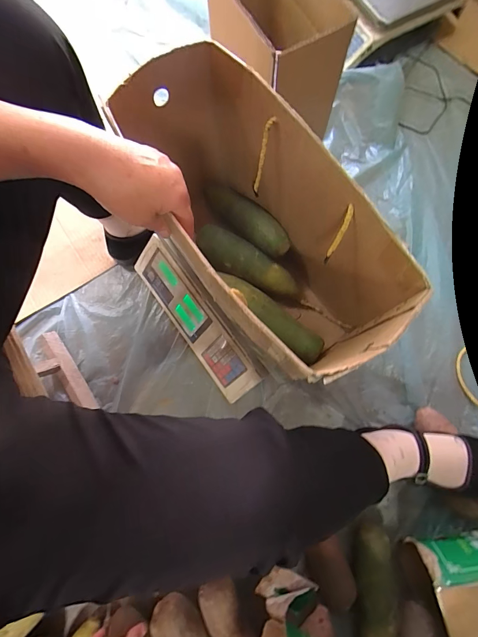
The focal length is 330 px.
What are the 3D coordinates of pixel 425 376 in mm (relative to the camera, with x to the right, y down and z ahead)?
(363, 113, 643)

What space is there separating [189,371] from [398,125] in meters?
0.734

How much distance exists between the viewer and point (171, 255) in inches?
23.59

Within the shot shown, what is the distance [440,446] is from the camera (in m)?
0.497

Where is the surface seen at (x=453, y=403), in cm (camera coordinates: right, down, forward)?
(39.4, 15.6, 60.6)

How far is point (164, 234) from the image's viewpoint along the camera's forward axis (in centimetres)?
36.3

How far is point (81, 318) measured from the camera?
664 mm

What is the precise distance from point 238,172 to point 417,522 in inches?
26.27

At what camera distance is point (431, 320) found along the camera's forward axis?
665 millimetres

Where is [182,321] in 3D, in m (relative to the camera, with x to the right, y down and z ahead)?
(-0.109, 0.006, 0.634)

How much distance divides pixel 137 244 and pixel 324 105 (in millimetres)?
506

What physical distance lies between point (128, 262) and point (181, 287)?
14.5 cm

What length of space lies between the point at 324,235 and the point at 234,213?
6.61 inches

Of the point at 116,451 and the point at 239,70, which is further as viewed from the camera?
the point at 239,70

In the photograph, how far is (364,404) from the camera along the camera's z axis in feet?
2.050

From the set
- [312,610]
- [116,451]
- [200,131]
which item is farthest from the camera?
[312,610]

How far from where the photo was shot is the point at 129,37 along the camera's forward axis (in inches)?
35.46

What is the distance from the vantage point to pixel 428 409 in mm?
588

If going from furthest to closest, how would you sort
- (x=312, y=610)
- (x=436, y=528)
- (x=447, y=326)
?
(x=447, y=326)
(x=436, y=528)
(x=312, y=610)

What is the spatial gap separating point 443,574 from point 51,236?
0.879 m

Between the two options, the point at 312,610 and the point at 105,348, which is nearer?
the point at 312,610

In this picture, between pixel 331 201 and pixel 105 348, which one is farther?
pixel 105 348

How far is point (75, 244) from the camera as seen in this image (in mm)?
697
